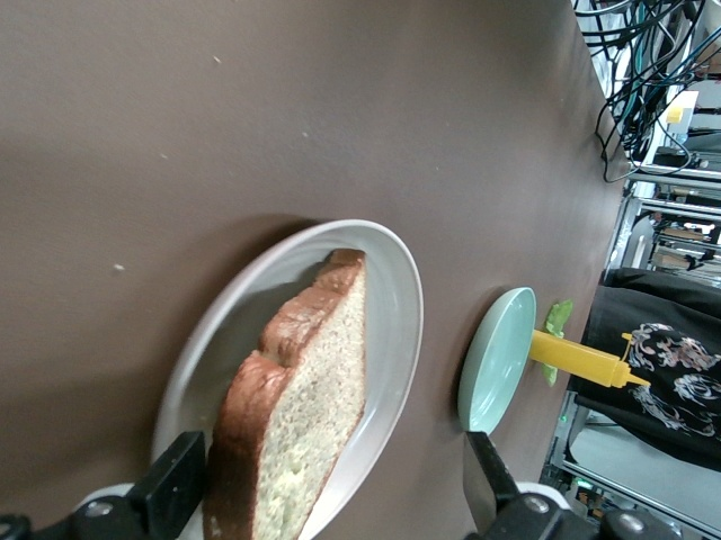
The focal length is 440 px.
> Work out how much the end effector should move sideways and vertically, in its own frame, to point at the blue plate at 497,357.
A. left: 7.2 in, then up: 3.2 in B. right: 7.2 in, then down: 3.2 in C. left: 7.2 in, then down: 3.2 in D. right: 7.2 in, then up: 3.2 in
B
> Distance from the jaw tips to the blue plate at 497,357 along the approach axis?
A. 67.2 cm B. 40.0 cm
B
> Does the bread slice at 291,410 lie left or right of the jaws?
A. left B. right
A
